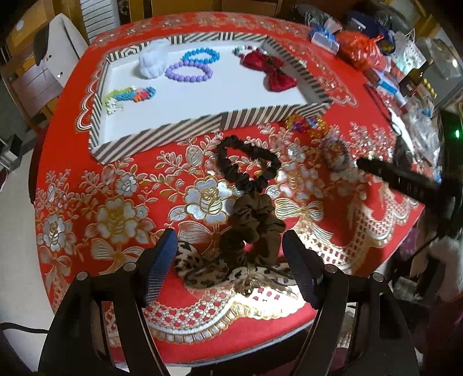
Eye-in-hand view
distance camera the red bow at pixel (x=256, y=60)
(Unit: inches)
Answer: 9.9 inches
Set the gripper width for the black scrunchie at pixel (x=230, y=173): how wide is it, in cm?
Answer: 6.5 centimeters
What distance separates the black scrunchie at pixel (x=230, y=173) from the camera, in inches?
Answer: 7.3 inches
